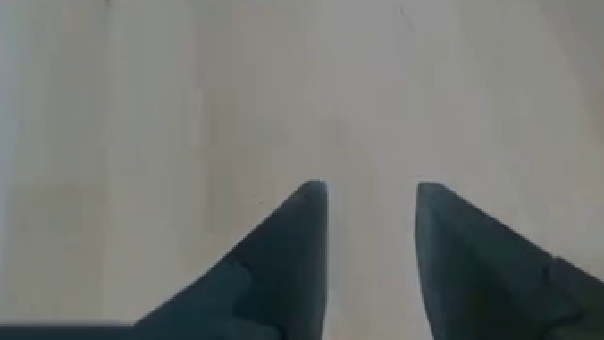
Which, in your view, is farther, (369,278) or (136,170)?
(136,170)

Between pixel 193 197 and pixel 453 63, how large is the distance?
0.144m

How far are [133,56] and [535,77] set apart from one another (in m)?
0.207

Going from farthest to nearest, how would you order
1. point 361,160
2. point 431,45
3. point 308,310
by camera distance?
1. point 431,45
2. point 361,160
3. point 308,310

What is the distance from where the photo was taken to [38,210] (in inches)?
10.53

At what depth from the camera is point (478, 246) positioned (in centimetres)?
7.8

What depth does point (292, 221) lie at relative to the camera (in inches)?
3.41

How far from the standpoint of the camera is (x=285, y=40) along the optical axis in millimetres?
303

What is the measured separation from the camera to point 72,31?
0.317 m

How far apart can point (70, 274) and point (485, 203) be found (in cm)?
18.0

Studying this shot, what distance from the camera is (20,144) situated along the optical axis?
28.6 centimetres

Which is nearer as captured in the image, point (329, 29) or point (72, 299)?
point (72, 299)

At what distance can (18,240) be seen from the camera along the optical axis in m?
0.262

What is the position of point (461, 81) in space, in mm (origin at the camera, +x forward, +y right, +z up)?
(283, 80, 44)

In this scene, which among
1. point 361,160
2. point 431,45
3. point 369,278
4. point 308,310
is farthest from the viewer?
point 431,45

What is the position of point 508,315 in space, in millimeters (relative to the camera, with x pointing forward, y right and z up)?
(69, 24, -17)

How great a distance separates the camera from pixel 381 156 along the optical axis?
267 mm

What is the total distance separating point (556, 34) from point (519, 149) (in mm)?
74

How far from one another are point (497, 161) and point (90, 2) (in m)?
0.238

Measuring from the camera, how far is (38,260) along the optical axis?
256mm

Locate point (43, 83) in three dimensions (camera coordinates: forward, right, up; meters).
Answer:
(0.302, -0.134, 0.045)

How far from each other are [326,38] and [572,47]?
12.7 centimetres

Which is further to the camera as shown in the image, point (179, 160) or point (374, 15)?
point (374, 15)
